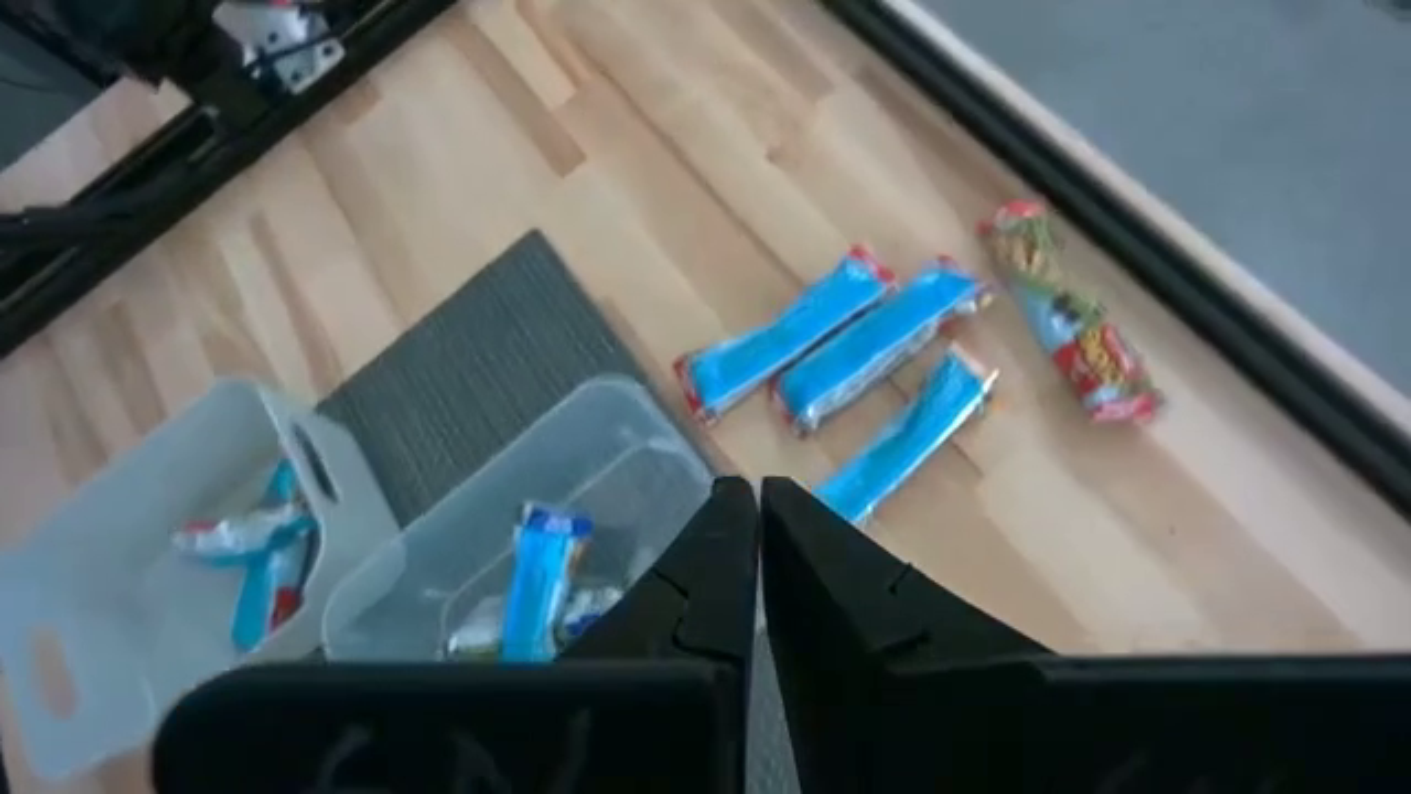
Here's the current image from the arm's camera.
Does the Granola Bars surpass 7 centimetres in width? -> No.
